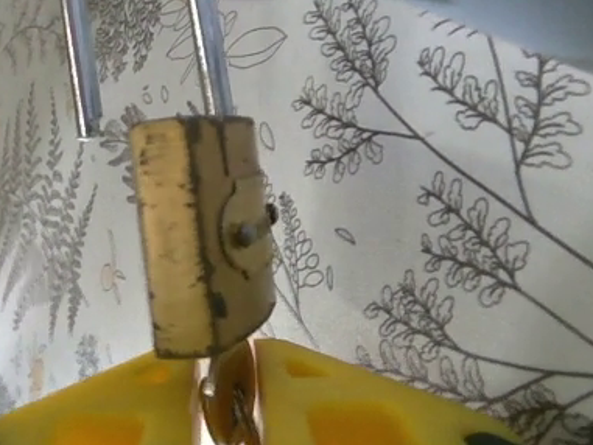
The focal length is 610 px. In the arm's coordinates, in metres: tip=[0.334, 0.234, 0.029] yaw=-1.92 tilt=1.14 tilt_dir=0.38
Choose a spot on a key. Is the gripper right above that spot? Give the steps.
Key: pixel (231, 428)
Where the gripper would land: (317, 365)
Offset right in the picture ≈ 0.007 m (measured parallel to the ground, though from here the point appears left of the landing spot)
Offset up in the picture ≈ -0.007 m
Picture right, in the arm's axes = (cos(yaw), sin(yaw)) = (cos(-1.92), sin(-1.92)) = (-0.342, -0.940)
Picture up, in the arm's axes = (-sin(yaw), cos(yaw)) = (0.940, -0.342)
Move = offset right × picture right + offset up × picture up = 0.007 × (-0.342, -0.940) + (-0.007) × (0.940, -0.342) = (-0.009, -0.004) m
Goal = tip + move = (0.334, 0.234) + (-0.009, -0.004) = (0.325, 0.230) m
Length of the move = √((-0.009)² + (-0.004)²) = 0.010 m
Lined up (within 0.02 m)? 0.010 < 0.02, so yes
